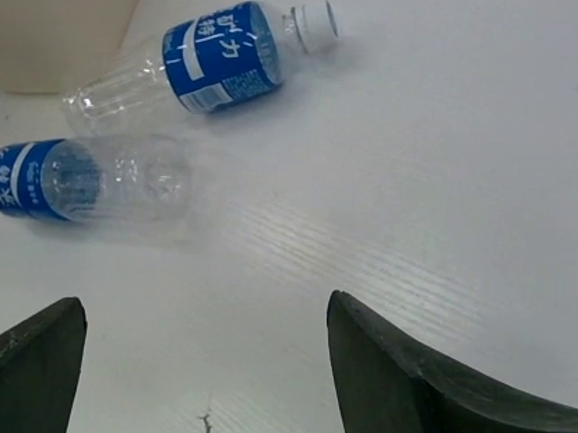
Prompt: gripper goes 6.7 inches forward, fingertips short of the cap at (316, 24)? True or false?
Response: true

Prompt: In this photo, is the gripper on the left or the right side of the cap at (316, 24)?
Response: left

Prompt: left or right: which way does the cap at (316, 24) go to reach the bottle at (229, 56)?
Response: left

Prompt: Is a 5 inches forward movement of the gripper going to overshoot the bottle with the fingertips? True or false?
Response: false

